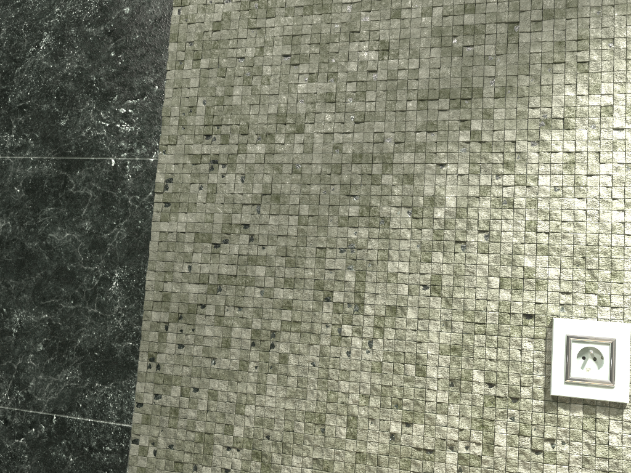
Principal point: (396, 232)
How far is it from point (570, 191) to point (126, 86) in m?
0.96

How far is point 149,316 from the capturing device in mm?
1100

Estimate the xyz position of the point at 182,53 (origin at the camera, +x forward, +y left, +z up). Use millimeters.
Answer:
(1150, 456, 383)

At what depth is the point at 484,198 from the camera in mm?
969

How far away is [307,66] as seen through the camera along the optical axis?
1.08m

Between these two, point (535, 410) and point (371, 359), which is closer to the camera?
point (535, 410)

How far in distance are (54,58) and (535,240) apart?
3.74 ft

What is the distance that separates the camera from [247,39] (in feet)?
3.66

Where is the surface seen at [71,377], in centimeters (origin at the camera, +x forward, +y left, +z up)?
(113, 68, -31)

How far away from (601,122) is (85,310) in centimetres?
110

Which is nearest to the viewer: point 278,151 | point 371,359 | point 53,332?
point 371,359

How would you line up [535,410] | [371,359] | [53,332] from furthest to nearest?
[53,332] → [371,359] → [535,410]

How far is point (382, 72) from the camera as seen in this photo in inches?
40.9

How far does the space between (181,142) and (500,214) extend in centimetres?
67

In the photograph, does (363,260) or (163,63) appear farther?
(163,63)

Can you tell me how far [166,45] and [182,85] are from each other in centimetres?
11

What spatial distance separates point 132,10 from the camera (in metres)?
1.19

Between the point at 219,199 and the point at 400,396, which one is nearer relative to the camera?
the point at 400,396

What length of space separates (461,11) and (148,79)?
68cm

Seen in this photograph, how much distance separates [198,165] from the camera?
3.65 ft

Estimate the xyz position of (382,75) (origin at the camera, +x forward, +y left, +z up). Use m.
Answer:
(1.04, 0.03, 0.30)

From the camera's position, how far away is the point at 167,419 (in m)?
1.06

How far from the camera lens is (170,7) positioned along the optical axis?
3.85 ft
